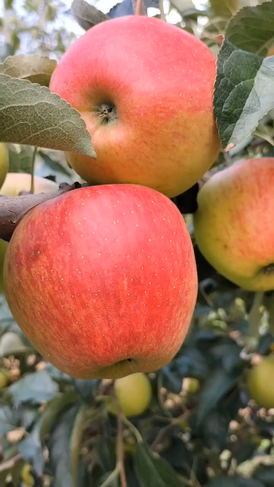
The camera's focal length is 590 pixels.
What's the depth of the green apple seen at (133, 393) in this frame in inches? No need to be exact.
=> Roughly 34 inches.
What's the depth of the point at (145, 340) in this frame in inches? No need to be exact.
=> Roughly 20 inches.
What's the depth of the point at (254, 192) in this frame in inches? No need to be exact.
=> Roughly 23 inches.
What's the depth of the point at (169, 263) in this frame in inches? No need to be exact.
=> Roughly 20 inches.
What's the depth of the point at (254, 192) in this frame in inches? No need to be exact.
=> Roughly 23 inches.
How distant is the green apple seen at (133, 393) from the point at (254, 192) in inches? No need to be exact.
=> Just about 16 inches.
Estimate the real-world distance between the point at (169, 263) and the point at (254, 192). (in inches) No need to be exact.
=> Close to 6 inches.
